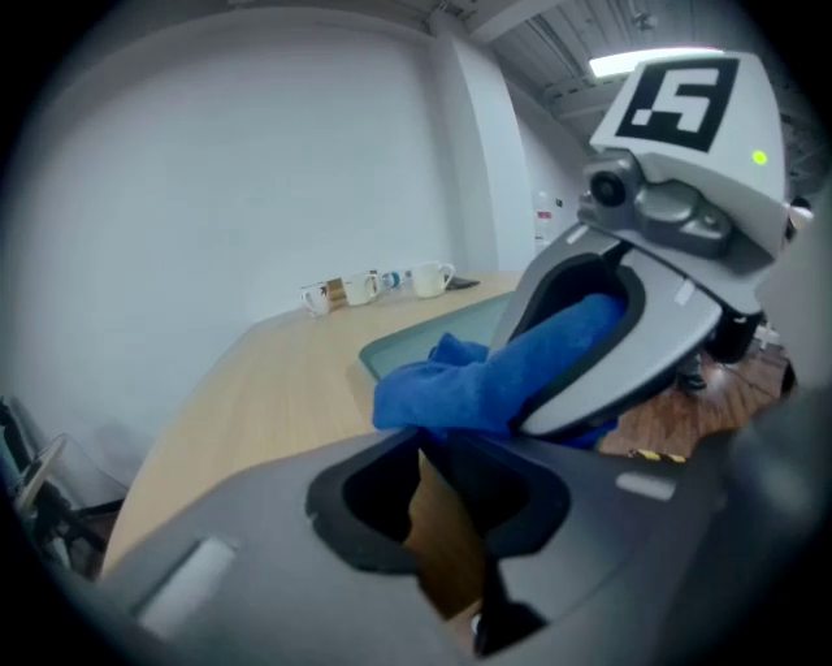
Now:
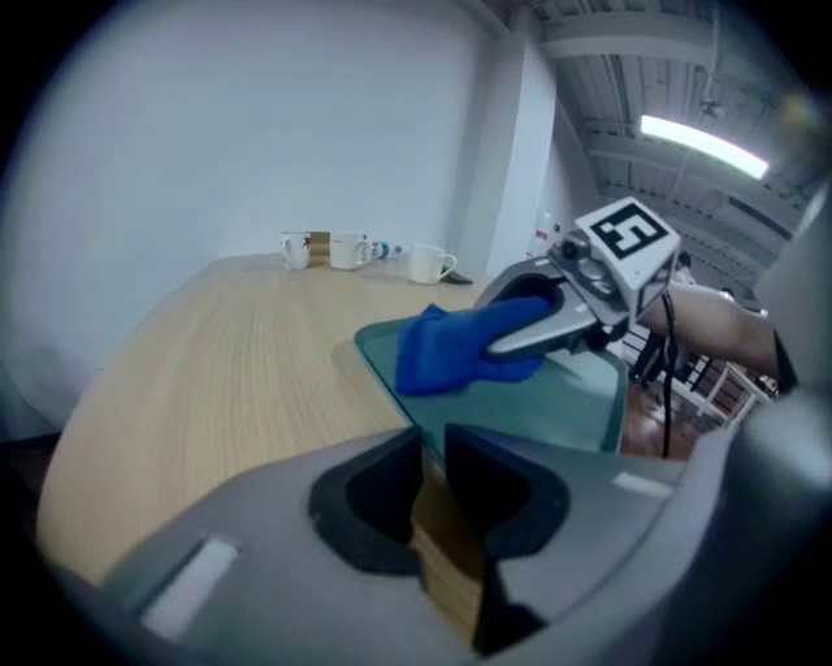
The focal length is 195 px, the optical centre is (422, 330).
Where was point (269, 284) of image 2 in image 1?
[299, 333]
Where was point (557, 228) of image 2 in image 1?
[559, 202]
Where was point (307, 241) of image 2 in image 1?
[324, 289]
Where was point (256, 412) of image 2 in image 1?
[291, 423]
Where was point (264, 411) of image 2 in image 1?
[297, 421]
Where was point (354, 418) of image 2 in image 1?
[363, 414]
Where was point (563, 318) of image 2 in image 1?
moved
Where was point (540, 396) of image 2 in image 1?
hidden
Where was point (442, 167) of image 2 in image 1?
[425, 186]
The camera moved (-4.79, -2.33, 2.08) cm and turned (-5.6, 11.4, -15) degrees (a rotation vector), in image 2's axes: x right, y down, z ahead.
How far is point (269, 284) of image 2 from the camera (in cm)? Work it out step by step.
In image 1: (299, 333)
Lens distortion: too large to triangulate
Estimated depth ≈ 33.1 cm
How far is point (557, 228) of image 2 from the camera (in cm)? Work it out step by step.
In image 1: (559, 202)
Lens distortion: too large to triangulate
Estimated depth ≈ 198.8 cm
